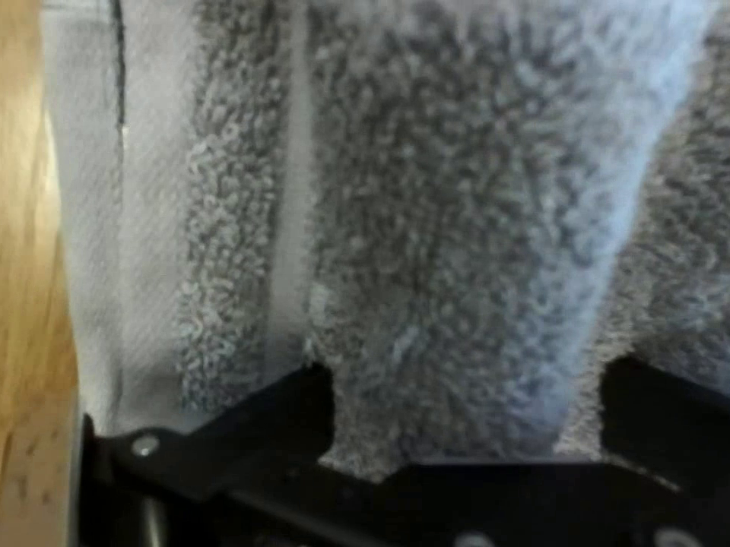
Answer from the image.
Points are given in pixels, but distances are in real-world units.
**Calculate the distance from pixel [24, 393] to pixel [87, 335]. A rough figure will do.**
I'd say 3 cm.

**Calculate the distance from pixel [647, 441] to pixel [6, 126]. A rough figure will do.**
I'd say 15 cm.

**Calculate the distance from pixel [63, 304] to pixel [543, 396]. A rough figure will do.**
I'd say 11 cm.

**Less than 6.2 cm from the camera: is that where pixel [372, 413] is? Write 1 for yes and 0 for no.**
0

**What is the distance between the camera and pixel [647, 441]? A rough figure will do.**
11 cm.

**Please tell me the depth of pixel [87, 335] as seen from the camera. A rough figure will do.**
13 cm or so.

